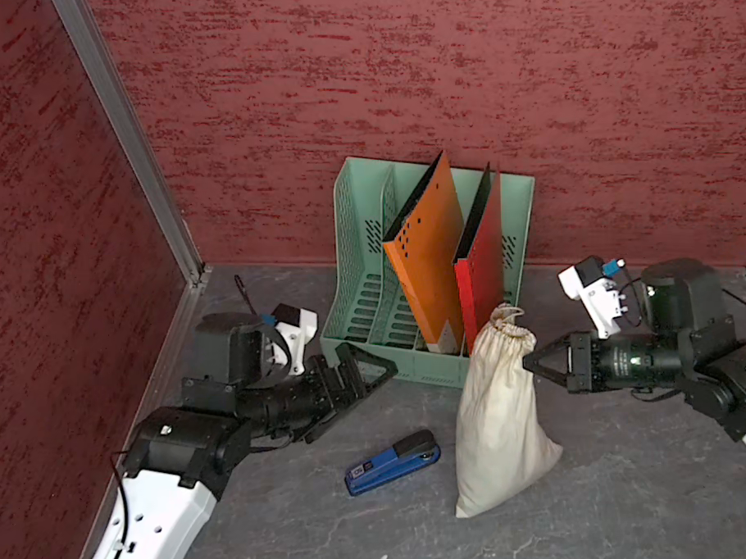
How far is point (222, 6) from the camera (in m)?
0.864
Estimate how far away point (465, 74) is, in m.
0.938
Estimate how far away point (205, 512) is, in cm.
48.9
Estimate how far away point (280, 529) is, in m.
0.887
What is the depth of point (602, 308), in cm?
64.1
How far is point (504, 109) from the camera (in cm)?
98.9
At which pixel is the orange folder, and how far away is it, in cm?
(427, 239), 93.3 cm
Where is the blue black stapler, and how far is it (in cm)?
(418, 450), 94.8 cm
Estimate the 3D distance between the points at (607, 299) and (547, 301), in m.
0.549
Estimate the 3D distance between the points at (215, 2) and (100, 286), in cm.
47.0
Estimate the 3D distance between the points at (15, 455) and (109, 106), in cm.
55.4
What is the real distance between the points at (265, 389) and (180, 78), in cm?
63.1
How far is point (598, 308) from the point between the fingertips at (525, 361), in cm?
11.0
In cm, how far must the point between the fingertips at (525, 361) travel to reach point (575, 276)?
11.7
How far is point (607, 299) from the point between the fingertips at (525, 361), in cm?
12.2
